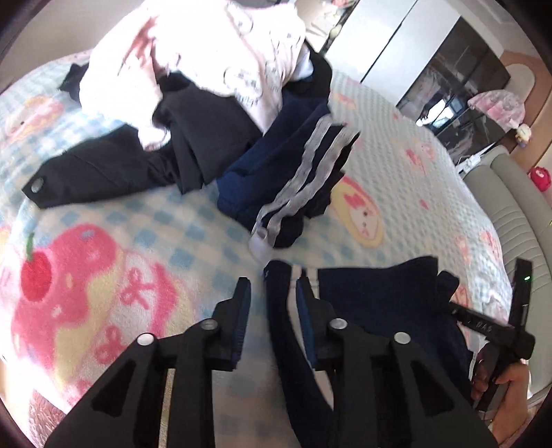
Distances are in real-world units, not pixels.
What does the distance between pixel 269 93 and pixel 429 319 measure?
31.0 centimetres

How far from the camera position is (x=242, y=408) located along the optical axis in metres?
0.090

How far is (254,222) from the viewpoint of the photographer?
173 mm

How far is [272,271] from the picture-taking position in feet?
0.516

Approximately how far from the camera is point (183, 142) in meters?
0.151

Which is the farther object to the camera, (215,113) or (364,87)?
(364,87)

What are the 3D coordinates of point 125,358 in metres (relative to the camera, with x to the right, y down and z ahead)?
(-0.051, 0.046, 0.048)

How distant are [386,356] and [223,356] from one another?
6.0cm

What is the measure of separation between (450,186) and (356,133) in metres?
0.940

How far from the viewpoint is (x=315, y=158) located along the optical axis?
14.4 cm

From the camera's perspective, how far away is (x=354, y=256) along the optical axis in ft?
0.745

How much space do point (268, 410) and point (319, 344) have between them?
8.0 centimetres

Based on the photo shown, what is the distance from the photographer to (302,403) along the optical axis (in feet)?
0.325

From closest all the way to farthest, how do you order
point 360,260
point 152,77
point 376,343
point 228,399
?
point 376,343 < point 228,399 < point 152,77 < point 360,260

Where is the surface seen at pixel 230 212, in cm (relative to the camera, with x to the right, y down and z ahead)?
(-3.9, -0.9, 17.8)

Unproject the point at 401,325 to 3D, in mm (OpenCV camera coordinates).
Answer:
(136, 108, 181)

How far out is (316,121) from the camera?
0.140 m

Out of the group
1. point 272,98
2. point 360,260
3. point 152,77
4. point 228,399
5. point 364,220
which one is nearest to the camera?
point 228,399

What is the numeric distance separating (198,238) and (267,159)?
80 mm

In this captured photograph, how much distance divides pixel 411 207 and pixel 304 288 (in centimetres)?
42.6

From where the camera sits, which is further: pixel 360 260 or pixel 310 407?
pixel 360 260

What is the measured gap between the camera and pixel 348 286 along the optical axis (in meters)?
0.190

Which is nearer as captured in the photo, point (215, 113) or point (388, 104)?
point (215, 113)
